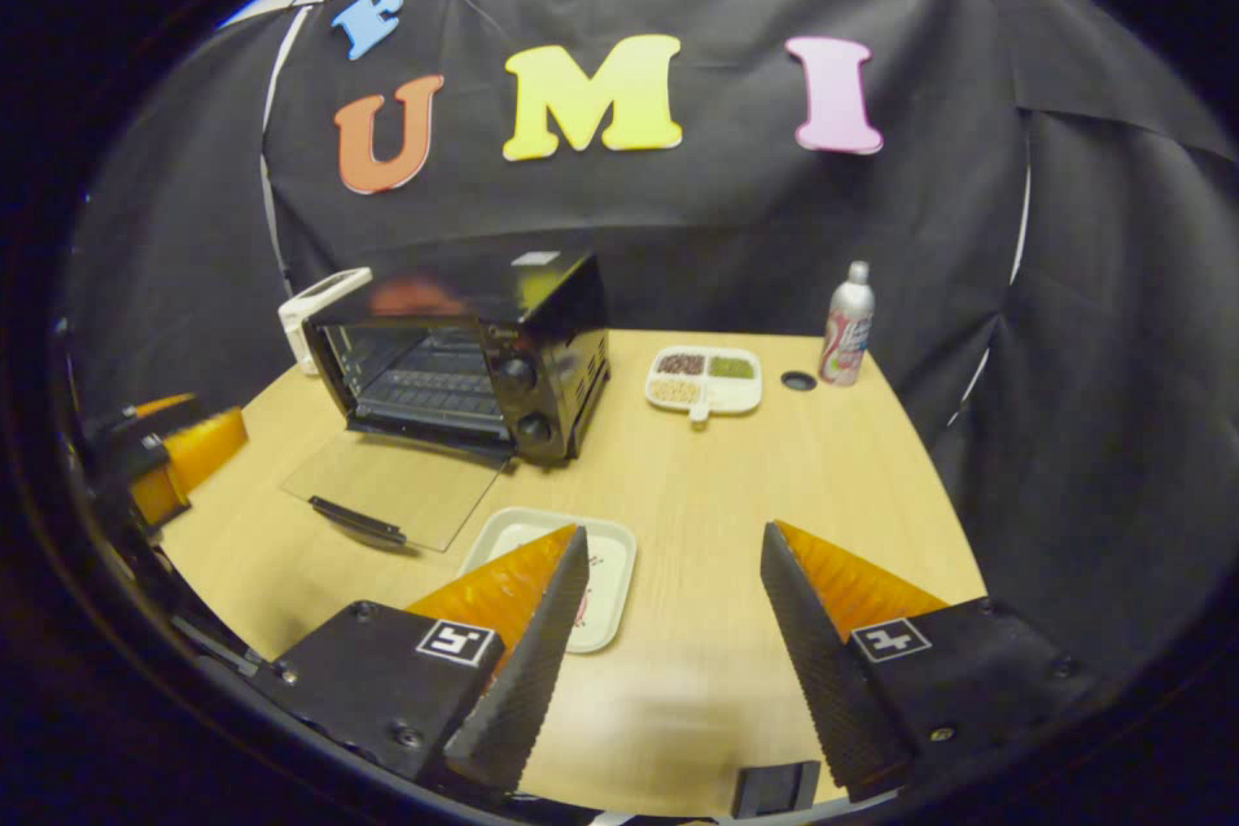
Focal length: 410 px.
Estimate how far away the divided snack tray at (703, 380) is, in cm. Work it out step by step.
True span ≈ 16.1 cm
Edges: (644, 383), (761, 383)
Span in pixels = 761 - 644 = 117 px
Distance from the camera = focal length · true span / span in pixels = 410 · 16.1 / 117 = 56.4 cm
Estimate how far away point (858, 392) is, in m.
0.545
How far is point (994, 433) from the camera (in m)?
0.674
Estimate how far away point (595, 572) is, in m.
0.315
